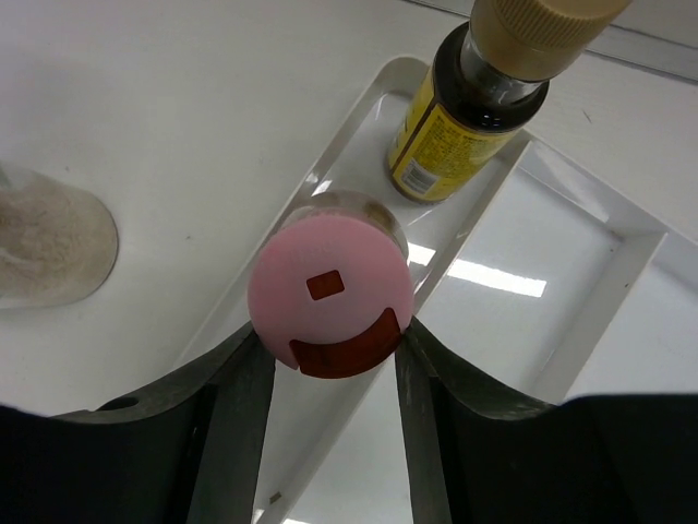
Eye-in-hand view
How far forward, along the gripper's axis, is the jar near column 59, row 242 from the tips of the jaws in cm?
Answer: Approx. 4.4 centimeters.
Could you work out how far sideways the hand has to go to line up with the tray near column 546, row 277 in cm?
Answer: My estimate is 11.3 centimeters to the right.
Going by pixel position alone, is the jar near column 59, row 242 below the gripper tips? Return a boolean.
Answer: False.
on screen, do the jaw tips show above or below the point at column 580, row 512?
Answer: The jaw tips appear above the point at column 580, row 512 in the shot.
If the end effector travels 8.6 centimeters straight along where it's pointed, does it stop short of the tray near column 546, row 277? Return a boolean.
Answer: False
